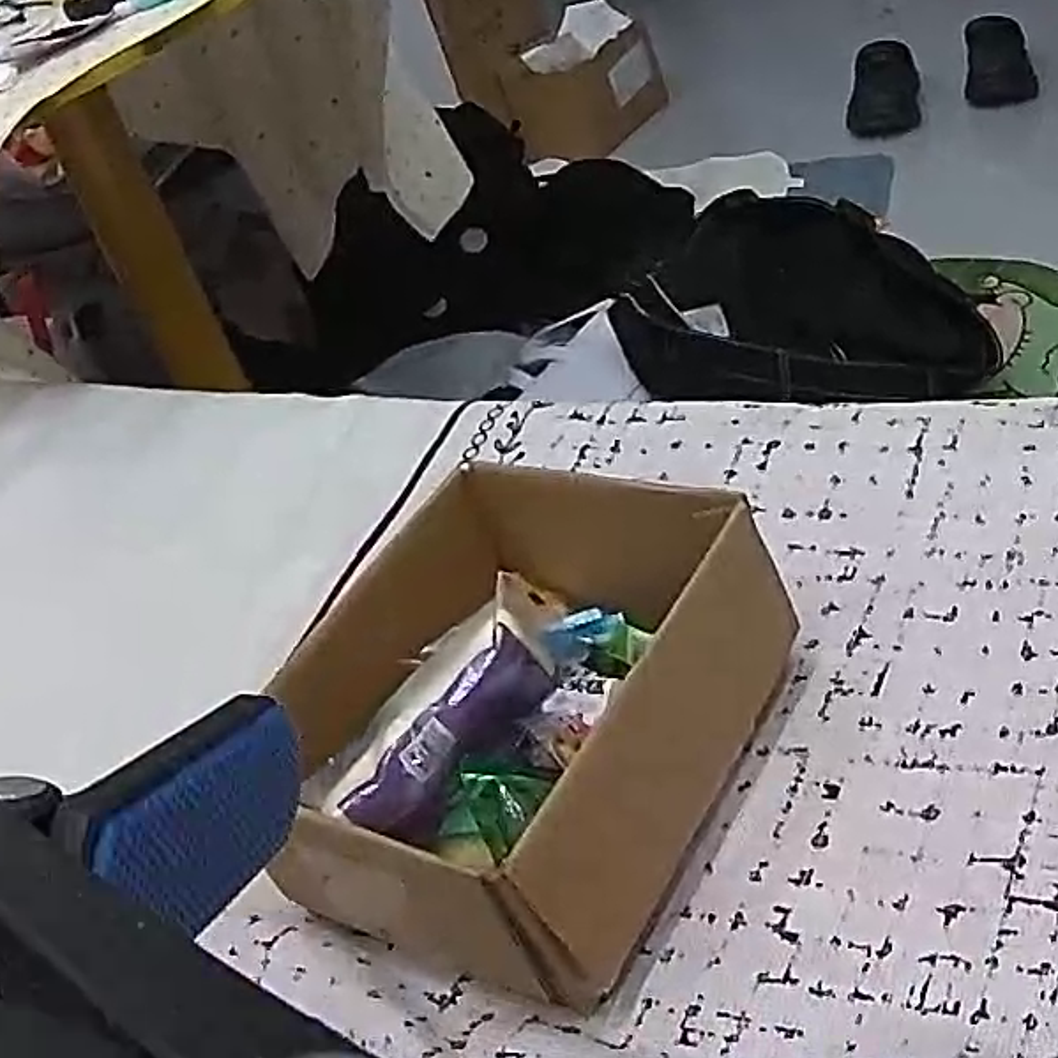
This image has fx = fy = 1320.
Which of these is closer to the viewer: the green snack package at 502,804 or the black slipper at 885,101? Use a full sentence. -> Looking at the green snack package at 502,804 and the black slipper at 885,101, what sits nearer the lens is the green snack package.
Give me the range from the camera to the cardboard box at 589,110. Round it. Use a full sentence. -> The cardboard box at 589,110 has a depth from the camera of 2.17 m.
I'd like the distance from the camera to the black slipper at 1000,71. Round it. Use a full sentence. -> The image puts the black slipper at 1000,71 at a depth of 1.99 m.
